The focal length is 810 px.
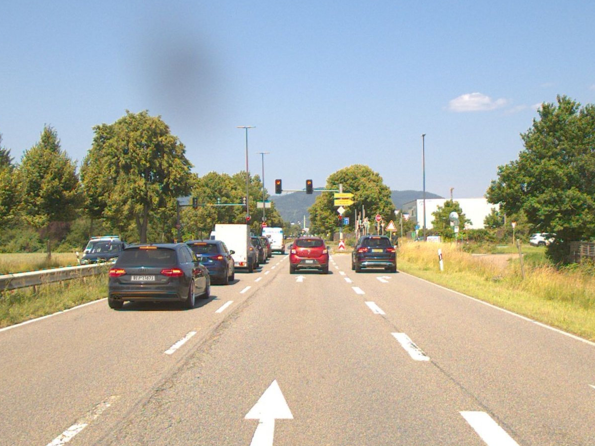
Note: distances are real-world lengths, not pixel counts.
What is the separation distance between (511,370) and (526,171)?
121ft

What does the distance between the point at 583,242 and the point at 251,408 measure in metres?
38.1

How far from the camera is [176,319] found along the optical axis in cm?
1558

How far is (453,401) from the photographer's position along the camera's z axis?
25.2 feet

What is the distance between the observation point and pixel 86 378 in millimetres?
8977

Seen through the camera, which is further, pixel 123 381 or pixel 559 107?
pixel 559 107

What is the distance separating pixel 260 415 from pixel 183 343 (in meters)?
5.13

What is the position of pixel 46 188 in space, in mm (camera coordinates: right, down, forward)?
(-19917, -2575, 64796)

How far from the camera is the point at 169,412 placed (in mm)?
7436

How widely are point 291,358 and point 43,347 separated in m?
3.71

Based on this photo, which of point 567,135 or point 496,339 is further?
point 567,135

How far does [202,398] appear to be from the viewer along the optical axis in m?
7.89

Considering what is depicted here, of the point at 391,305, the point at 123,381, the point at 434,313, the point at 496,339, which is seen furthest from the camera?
the point at 391,305

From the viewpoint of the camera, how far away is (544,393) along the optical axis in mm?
8008

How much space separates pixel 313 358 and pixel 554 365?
9.90ft

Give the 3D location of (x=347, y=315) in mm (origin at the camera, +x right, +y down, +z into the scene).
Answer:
(1021, 1792, 16359)

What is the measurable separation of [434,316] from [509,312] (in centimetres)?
196

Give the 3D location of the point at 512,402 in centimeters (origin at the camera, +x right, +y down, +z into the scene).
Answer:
(208, 165, 766)

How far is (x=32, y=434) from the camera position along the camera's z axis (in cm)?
640

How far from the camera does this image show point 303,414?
7050 mm

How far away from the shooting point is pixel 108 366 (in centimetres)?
989

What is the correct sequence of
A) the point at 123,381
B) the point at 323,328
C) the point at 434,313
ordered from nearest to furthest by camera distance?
the point at 123,381, the point at 323,328, the point at 434,313

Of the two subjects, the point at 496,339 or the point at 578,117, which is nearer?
the point at 496,339
